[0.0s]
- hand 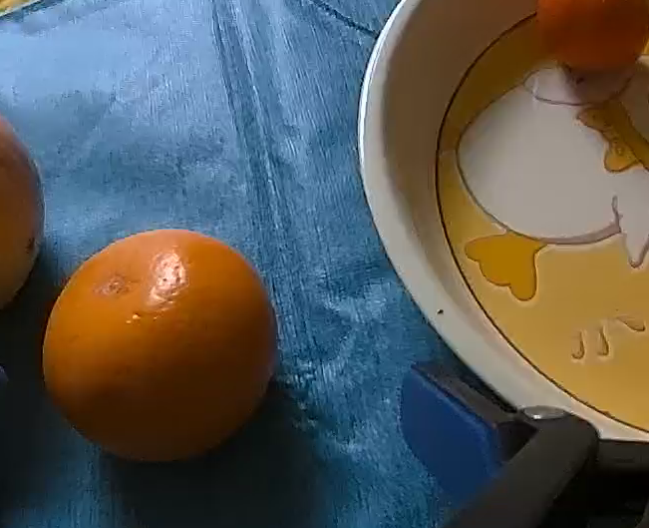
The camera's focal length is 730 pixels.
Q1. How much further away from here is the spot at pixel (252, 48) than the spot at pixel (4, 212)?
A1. 2.8 inches.

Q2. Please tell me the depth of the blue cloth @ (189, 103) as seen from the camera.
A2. 10.1 inches.

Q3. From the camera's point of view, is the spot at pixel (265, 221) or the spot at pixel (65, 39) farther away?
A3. The spot at pixel (65, 39).

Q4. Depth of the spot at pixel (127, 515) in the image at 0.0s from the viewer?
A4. 7.2 inches.

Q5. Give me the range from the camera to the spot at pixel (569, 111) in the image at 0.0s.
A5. 8.9 inches.

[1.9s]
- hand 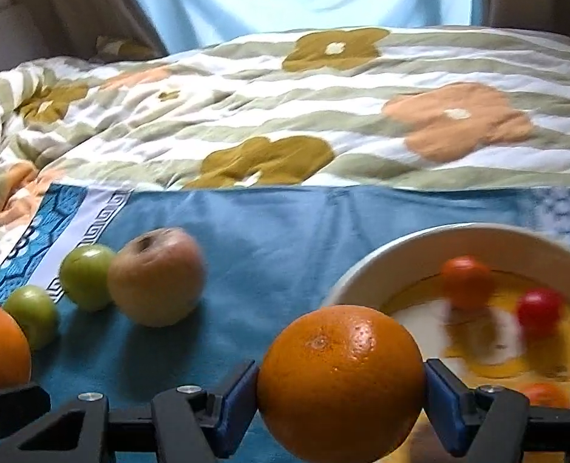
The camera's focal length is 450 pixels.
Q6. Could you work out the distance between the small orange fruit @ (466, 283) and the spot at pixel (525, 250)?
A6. 2.3 inches.

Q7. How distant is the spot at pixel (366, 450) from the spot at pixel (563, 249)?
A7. 8.9 inches.

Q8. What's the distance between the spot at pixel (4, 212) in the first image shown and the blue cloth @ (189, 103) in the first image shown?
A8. 3.4 inches.

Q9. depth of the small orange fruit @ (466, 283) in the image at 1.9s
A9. 10.3 inches.

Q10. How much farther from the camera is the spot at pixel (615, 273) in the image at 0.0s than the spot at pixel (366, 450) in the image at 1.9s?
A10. 3.3 inches.

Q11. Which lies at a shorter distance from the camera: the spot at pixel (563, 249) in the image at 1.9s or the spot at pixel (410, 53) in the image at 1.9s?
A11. The spot at pixel (563, 249) in the image at 1.9s.

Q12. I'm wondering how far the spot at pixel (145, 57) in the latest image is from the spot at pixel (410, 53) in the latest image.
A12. 42.7 inches.

